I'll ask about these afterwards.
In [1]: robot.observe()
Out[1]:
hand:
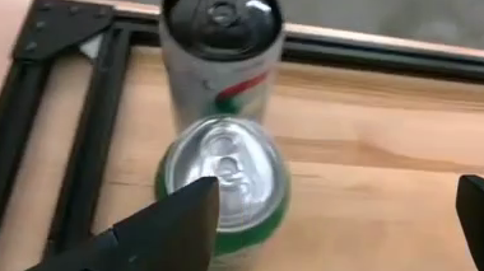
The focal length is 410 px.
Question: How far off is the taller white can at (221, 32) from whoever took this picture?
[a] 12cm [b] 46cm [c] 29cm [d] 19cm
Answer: d

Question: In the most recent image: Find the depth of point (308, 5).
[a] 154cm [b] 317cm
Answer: a

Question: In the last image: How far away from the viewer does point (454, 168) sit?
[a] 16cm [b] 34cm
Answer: b

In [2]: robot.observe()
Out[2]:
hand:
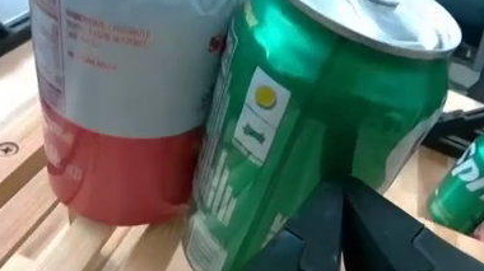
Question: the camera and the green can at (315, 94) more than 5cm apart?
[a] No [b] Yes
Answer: b

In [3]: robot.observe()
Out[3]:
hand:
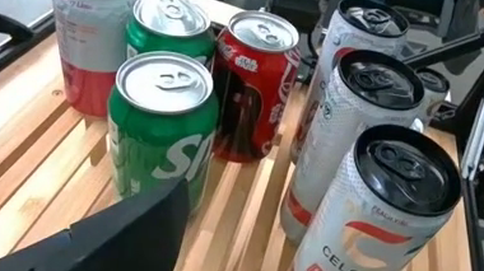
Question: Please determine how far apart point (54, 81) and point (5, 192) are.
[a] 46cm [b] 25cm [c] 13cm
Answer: c

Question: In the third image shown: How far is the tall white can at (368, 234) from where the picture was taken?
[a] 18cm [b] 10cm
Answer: a

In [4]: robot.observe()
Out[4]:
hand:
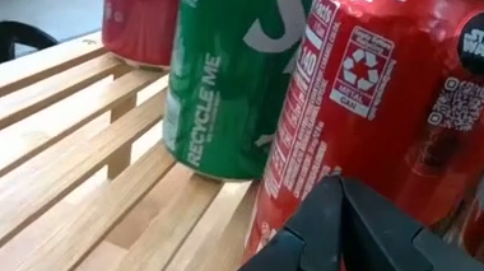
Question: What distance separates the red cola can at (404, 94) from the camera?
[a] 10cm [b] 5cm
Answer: a

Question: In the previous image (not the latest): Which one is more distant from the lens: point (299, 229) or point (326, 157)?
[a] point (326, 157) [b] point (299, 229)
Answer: b

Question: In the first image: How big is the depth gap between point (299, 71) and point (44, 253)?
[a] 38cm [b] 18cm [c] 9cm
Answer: c

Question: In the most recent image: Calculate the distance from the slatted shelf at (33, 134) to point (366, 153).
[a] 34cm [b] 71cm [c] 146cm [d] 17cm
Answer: d

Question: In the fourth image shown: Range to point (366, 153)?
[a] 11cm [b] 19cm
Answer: a

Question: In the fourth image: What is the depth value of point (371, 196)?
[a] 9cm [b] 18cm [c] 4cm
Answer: a

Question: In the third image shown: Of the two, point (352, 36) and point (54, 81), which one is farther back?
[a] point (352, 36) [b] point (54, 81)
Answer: b

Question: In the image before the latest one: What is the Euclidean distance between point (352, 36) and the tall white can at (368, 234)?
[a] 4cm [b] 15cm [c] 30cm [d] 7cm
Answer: b

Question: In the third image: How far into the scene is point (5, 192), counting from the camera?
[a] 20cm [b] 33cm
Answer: b

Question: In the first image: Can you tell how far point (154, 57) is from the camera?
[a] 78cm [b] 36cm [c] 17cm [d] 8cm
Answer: b

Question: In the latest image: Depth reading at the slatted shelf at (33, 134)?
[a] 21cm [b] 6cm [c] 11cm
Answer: a

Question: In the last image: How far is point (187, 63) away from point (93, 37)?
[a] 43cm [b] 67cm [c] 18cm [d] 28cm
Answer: c

